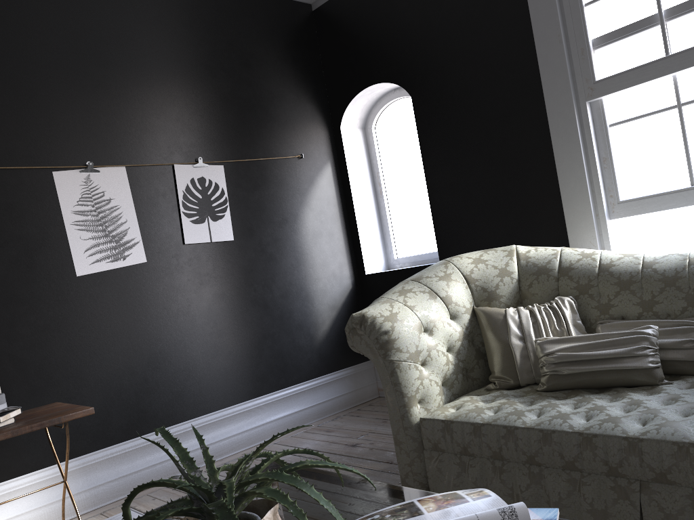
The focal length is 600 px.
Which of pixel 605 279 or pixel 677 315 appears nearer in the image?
pixel 677 315

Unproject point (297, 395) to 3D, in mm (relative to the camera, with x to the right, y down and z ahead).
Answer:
(-391, 972, 4717)

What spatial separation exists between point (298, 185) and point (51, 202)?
1951 mm

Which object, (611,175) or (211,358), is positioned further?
(211,358)

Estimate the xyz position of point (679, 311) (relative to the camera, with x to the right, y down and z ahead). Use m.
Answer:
(1.54, 0.18, 2.79)

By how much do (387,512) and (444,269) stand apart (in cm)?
219

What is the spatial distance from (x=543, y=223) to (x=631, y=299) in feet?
3.77

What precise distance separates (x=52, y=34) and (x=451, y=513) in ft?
12.7

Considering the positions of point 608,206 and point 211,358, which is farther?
point 211,358

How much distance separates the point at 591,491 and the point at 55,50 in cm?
384

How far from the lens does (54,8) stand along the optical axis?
3.80 metres

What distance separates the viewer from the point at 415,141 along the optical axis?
5.12 metres

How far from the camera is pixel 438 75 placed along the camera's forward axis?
14.6 ft

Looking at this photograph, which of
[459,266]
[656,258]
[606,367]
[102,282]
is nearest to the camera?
[606,367]

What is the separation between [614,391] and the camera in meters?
2.55

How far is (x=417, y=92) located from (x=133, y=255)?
7.91 ft

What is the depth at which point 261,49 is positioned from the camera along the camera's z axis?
489 cm

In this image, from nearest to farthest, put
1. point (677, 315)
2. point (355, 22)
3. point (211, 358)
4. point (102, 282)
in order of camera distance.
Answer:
point (677, 315) → point (102, 282) → point (211, 358) → point (355, 22)

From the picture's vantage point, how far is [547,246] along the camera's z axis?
157 inches

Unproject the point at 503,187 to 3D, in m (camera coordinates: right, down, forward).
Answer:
(1.09, -0.59, 4.18)

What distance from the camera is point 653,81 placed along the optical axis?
334cm

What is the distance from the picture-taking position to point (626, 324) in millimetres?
2871

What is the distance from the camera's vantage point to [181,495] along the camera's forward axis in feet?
11.8
